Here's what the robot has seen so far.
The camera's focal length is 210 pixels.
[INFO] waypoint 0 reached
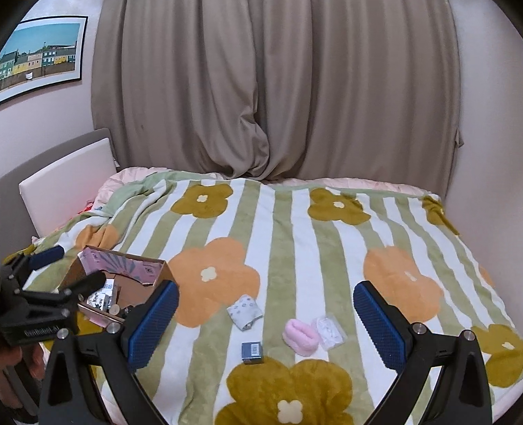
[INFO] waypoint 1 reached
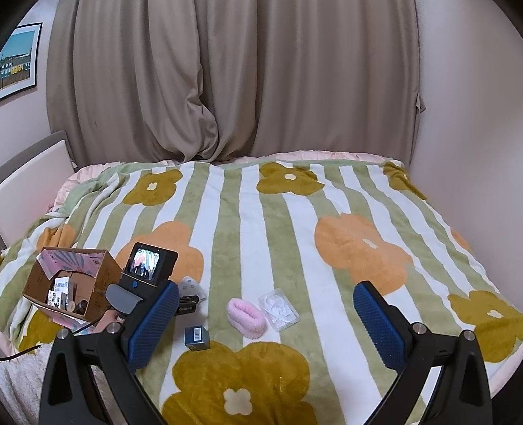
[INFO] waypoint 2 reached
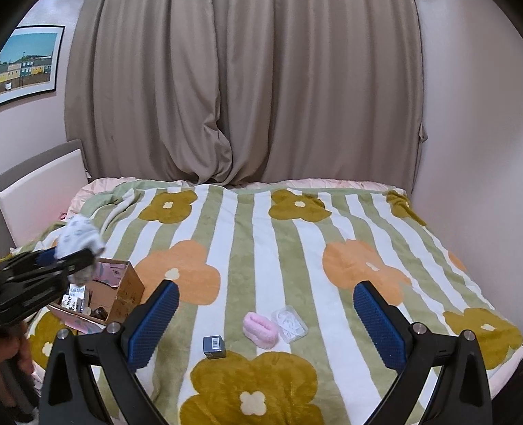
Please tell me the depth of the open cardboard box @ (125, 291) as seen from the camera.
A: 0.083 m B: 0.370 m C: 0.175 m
B
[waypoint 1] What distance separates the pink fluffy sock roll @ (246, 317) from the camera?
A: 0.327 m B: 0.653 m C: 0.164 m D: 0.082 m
A
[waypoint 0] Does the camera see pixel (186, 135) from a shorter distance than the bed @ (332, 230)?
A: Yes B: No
B
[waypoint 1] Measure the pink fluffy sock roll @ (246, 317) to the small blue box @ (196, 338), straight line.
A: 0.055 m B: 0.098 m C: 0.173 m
B
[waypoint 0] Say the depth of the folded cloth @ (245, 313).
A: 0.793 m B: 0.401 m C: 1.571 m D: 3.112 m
B
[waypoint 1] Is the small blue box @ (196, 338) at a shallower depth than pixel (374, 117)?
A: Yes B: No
A
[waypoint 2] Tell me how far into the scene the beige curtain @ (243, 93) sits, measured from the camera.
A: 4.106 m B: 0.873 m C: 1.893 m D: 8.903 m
B
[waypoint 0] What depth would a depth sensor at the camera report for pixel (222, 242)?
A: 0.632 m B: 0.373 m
A
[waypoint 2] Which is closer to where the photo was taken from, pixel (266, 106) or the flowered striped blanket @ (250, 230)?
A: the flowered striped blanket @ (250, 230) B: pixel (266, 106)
A
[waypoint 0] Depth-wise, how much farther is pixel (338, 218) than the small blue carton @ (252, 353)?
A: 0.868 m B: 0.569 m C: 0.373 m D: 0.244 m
C
